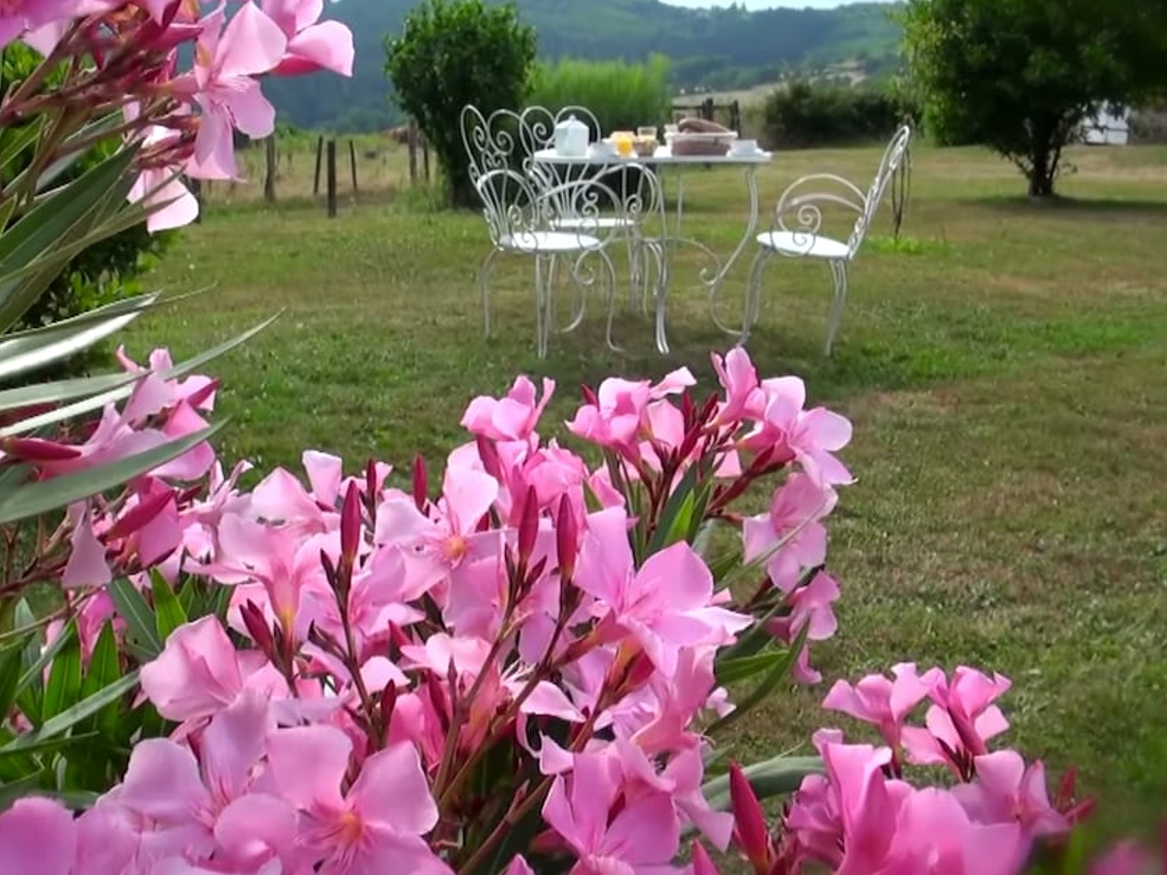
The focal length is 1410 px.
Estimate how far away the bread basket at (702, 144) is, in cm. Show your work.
Edge pixels: (669, 138), (736, 138)
True size ≈ 22.2 cm
Size in the image = 736 − 669 = 67 px
Depth = focal length × true size / size in the image = 1410 × 22.2 / 67 = 467.2 cm
